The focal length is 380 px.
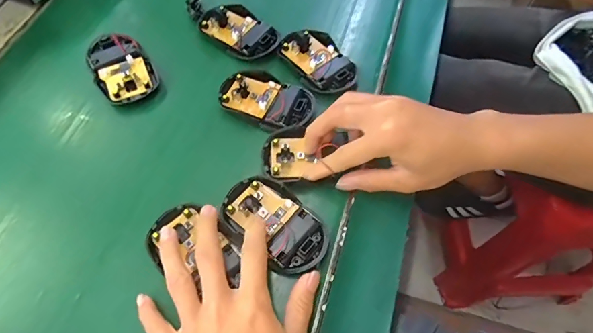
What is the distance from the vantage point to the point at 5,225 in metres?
0.33

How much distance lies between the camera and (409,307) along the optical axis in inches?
40.53

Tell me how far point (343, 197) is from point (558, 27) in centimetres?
55.7

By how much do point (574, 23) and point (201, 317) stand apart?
0.73 meters

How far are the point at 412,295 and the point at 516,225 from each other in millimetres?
402

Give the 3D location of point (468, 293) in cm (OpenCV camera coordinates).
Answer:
(44.0, 32.4, 95.4)

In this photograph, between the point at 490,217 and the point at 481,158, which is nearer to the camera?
the point at 481,158

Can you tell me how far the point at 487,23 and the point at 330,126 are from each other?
0.54 meters

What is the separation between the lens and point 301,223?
0.32 metres

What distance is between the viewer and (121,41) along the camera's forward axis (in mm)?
416

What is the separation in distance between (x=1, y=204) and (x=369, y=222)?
12.81 inches

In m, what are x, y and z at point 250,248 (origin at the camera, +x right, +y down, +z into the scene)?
(-0.034, 0.062, 0.290)

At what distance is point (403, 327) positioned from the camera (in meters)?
0.50

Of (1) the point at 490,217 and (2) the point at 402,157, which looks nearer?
(2) the point at 402,157

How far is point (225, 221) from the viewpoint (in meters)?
0.32

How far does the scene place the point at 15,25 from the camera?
0.45 meters

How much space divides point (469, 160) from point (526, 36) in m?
0.55

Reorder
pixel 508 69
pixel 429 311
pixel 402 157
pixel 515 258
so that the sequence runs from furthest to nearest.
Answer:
pixel 429 311 > pixel 515 258 > pixel 508 69 > pixel 402 157

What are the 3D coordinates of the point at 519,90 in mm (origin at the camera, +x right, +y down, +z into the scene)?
(334, -114, 559)

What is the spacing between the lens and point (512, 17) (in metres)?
0.71

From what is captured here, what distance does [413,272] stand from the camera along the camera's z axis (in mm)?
1069

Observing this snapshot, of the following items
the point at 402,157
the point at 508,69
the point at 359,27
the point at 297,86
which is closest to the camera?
the point at 402,157

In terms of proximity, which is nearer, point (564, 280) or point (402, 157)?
point (402, 157)
